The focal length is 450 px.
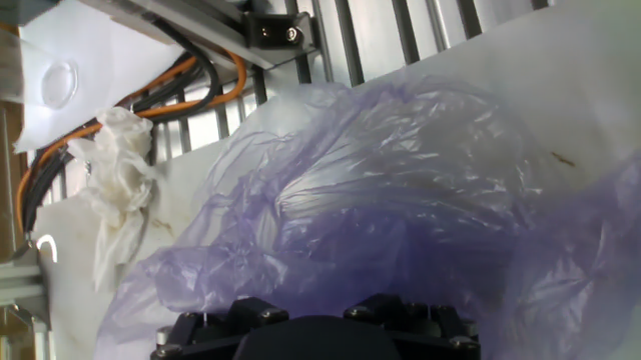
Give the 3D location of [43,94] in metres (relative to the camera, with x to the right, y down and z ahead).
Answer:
(-0.278, -0.081, 0.451)

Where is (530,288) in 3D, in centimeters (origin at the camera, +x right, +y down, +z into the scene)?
(9.8, 5.3, 21.5)

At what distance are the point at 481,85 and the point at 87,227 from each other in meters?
0.36

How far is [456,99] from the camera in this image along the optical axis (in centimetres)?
25.2

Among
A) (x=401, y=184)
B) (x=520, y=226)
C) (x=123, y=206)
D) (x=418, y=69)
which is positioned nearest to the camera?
(x=520, y=226)

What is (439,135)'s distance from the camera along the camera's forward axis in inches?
9.63

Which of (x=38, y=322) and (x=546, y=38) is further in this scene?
(x=38, y=322)

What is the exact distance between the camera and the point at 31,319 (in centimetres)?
42.5

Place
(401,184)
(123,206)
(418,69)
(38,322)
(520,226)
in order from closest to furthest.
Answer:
(520,226), (401,184), (418,69), (123,206), (38,322)

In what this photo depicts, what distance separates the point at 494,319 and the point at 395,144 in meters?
0.10

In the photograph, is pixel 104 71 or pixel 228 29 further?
pixel 104 71

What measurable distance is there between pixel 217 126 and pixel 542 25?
0.785ft

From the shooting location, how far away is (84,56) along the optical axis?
44.5cm

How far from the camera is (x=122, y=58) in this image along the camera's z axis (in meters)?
0.42

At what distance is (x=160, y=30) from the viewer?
0.27 meters

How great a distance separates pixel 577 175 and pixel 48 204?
0.46 metres

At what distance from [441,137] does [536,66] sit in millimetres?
73

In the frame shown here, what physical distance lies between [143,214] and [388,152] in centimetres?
23.9

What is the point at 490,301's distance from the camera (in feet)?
0.73

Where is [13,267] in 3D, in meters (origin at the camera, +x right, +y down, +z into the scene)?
(-0.284, 0.084, 0.415)

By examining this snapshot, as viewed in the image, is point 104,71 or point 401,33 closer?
point 401,33

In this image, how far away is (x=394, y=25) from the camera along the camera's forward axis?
30.4 centimetres

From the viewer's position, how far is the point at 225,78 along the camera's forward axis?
0.35 m
